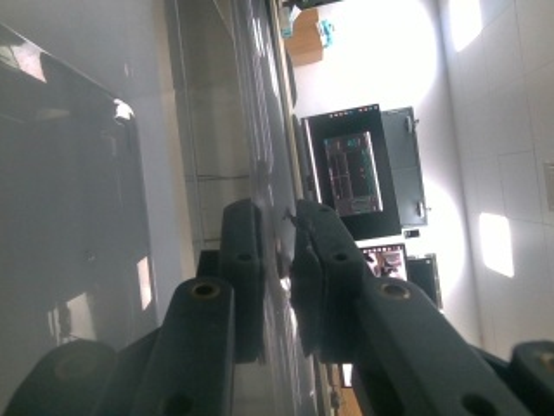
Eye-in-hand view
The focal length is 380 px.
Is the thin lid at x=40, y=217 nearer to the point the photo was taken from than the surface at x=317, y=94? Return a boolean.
true
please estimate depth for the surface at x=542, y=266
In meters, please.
approx. 3.151 meters
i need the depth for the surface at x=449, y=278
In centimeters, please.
approx. 410.9 centimeters
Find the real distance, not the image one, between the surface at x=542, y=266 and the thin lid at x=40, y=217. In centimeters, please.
approx. 372.6 centimeters
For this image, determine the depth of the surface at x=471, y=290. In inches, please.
approx. 160.9 inches
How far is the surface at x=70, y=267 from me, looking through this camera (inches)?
approx. 7.5 inches
